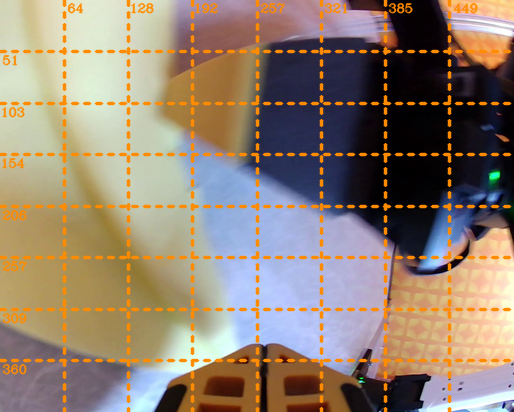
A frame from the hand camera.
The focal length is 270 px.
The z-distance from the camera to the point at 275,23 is fourteen centimetres.
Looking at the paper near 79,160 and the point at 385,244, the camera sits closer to the paper near 79,160.
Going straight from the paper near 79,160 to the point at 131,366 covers eight centimetres.
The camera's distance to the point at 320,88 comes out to seven centimetres.
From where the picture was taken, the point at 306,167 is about seven centimetres away.
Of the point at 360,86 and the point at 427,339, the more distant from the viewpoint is the point at 427,339.
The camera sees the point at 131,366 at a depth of eight centimetres.
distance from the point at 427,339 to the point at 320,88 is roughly seventy-five centimetres
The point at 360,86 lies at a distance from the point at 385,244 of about forty-four centimetres.
